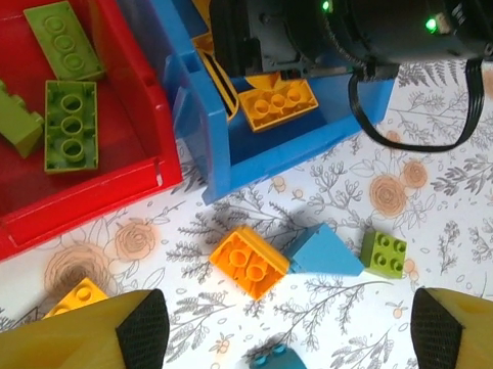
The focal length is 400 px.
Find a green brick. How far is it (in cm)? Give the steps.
Location: (56, 28)
Edges: (45, 5), (83, 80)
Size in the image = sqrt((83 - 45)**2 + (80 - 5)**2) = 84 px
Actual size ~ 6.3 cm
Distance from the camera = focal length * actual size / size in the image = 400 * 6.3 / 84 = 30.0 cm
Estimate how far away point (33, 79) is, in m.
0.28
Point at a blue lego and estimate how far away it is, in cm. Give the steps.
Location: (317, 252)
Edges: (323, 273), (326, 225)
Size in the image = sqrt((326 - 323)**2 + (273 - 225)**2) = 48 px
Actual size ~ 3.5 cm
Distance from the camera = focal length * actual size / size in the image = 400 * 3.5 / 48 = 29.2 cm
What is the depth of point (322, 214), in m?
0.34
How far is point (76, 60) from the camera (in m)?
0.29
